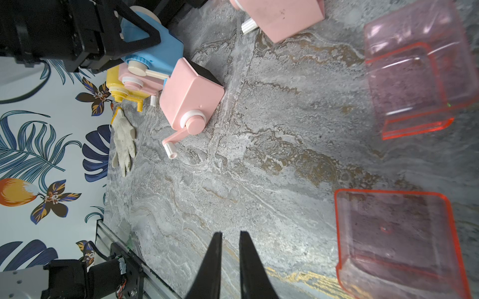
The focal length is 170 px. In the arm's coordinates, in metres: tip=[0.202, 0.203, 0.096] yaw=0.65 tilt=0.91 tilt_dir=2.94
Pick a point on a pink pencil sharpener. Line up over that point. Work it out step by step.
Pink pencil sharpener: pixel (191, 99)
Spot straight below the gripper: (293, 216)
Error right in the image ≈ -0.106 m
Error up in the image ≈ 0.125 m
Image right, in the arm's axes = (cos(yaw), sin(yaw)) = (cos(0.65), sin(0.65)) = (0.796, 0.605)
Image up, in the arm's axes = (-sin(yaw), cos(yaw)) = (-0.605, 0.796)
Move = error right × image right + error up × image up = -0.106 × (0.796, 0.605) + 0.125 × (-0.605, 0.796) = (-0.160, 0.035) m
New position = tip + move = (0.202, 0.203) + (-0.160, 0.035) = (0.042, 0.238) m
Length of the move = √((-0.160)² + 0.035²) = 0.164 m
Lined up already (within 0.02 m)? 0.164 ≥ 0.02, so no
